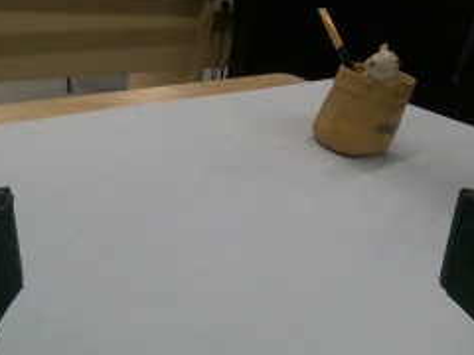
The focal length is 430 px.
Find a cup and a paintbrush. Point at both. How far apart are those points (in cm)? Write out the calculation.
Cup: at (362, 113), depth ~ 40.2 cm
Paintbrush: at (346, 62), depth ~ 41.9 cm
Gap across the image ~ 5.4 cm
Depth gap = 41.9 - 40.2 = 1.7 cm
Total distance = sqrt(gap across the image**2 + depth gap**2) = sqrt(5.4**2 + 1.7**2) = 5.7 cm
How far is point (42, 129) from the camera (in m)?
0.387
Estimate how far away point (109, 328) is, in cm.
20.4
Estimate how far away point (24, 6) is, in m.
1.450
